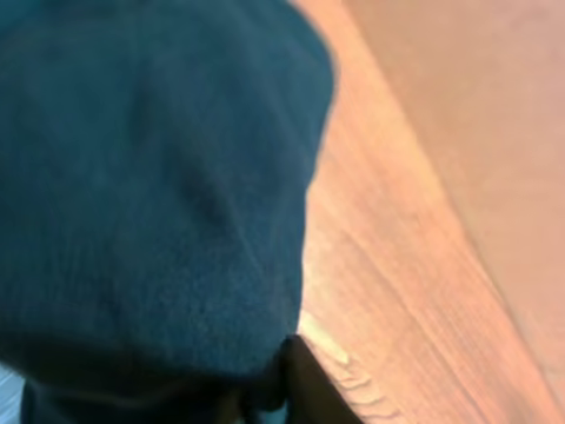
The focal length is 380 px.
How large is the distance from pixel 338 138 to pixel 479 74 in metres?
0.149

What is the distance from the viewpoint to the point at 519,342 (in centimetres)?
61.0

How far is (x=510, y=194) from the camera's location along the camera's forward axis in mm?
447

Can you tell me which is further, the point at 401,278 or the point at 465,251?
the point at 465,251

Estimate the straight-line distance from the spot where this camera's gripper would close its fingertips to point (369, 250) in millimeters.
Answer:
288

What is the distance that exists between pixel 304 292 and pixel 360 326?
0.081 meters

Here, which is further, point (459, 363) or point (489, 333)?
point (489, 333)

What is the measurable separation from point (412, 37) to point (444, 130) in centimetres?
11.0

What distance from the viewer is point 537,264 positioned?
50.5 centimetres

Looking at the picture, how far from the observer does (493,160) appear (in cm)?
42.6

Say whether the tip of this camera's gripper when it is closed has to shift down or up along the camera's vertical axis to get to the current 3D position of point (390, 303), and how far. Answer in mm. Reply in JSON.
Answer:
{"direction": "down", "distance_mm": 57}

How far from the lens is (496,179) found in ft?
1.450

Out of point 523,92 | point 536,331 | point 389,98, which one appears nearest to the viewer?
point 523,92

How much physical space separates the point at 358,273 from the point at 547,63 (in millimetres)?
242

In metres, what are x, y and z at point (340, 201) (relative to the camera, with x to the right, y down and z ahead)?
(0.052, -0.009, 0.348)

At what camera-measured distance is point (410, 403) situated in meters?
0.396

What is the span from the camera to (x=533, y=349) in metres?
0.643

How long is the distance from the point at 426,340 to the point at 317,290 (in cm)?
18.5

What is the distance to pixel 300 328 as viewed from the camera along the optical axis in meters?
0.301

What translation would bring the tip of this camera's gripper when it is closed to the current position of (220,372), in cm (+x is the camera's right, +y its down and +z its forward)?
(-0.7, -0.5, -2.6)

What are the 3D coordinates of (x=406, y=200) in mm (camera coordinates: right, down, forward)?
(135, -12, 421)

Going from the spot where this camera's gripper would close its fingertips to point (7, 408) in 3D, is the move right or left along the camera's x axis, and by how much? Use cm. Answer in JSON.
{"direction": "left", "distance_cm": 12.2}

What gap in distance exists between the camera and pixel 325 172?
1.106 feet

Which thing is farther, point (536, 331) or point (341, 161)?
point (536, 331)

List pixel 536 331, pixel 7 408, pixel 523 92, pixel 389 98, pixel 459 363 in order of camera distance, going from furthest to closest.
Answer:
pixel 536 331
pixel 459 363
pixel 389 98
pixel 523 92
pixel 7 408

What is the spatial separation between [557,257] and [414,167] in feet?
0.722

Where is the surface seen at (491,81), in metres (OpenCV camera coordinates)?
(0.197, -0.123, 0.366)
